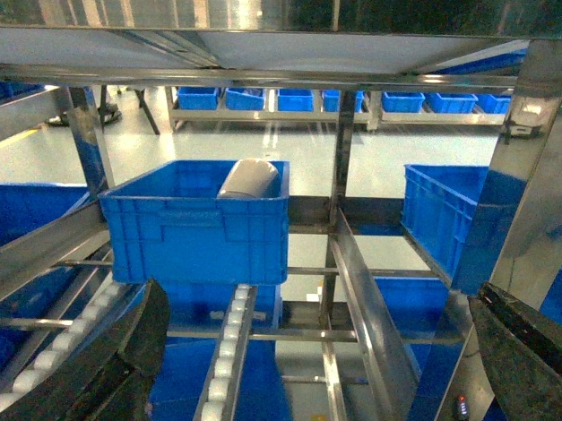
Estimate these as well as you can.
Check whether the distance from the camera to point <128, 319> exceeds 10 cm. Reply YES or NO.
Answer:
NO
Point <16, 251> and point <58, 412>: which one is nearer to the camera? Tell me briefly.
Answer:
Point <58, 412>, by the look of it.
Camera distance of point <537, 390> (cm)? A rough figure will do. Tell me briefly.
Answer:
That's 7 cm.
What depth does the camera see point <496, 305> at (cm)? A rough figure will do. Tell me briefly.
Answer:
I'd say 9 cm.
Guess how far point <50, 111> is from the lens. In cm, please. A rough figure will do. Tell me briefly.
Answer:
Looks like 85 cm.
